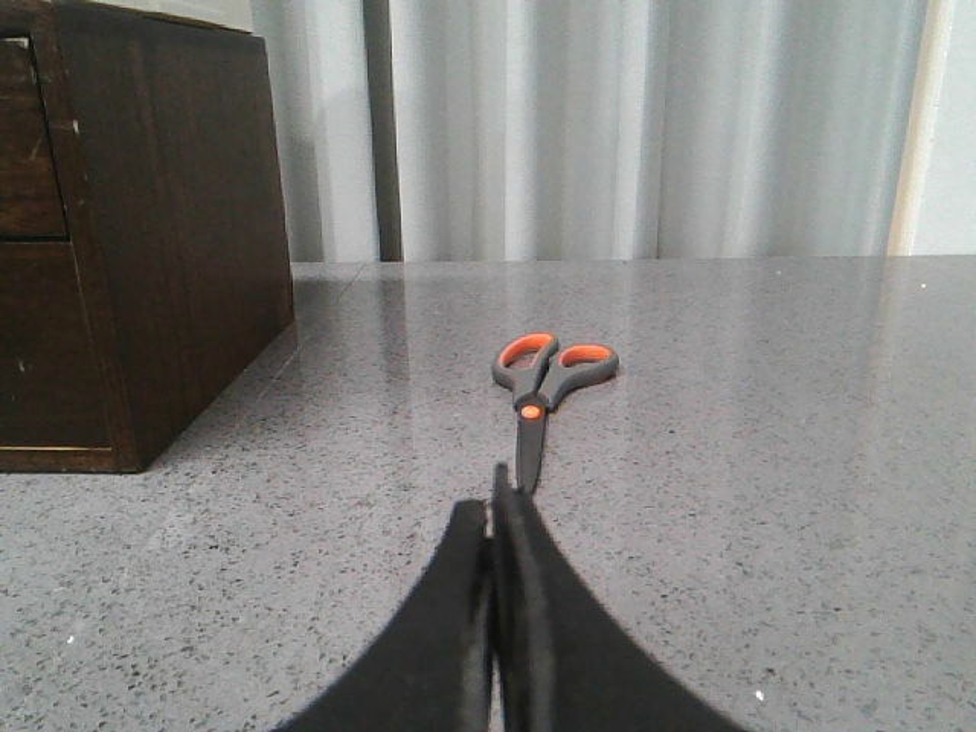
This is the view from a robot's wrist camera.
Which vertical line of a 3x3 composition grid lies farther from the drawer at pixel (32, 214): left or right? Right.
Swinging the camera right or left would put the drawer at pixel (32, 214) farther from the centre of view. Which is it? Right.
